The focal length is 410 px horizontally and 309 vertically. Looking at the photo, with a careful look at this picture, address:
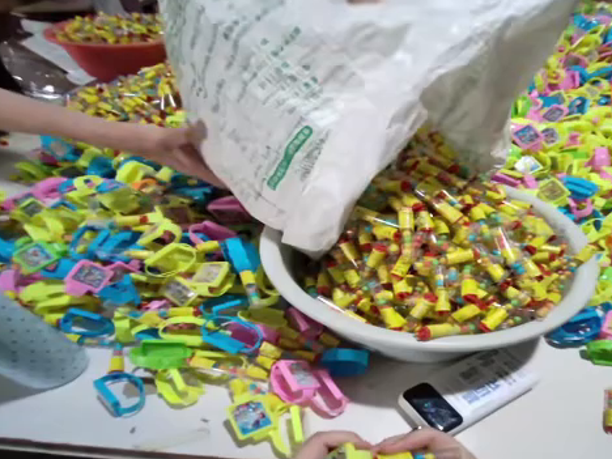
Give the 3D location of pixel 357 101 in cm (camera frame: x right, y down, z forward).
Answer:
(4.2, -12.3, 32.2)

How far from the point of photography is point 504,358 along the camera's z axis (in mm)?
385

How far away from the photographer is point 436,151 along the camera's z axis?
1.492 feet

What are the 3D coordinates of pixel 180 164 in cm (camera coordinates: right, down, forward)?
(-13.0, -8.9, 50.3)

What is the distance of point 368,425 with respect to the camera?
35.8cm

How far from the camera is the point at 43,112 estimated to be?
518mm

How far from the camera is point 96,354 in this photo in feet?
1.580

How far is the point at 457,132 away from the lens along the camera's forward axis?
1.549 ft

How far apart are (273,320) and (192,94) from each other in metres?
0.315

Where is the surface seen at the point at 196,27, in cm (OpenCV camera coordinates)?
(-7.7, -20.3, 37.5)

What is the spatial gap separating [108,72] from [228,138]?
1.038 metres

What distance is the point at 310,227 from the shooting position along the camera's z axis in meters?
0.387

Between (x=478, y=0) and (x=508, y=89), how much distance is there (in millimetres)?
138

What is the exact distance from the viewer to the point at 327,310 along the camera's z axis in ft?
1.191

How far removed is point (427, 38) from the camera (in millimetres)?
300
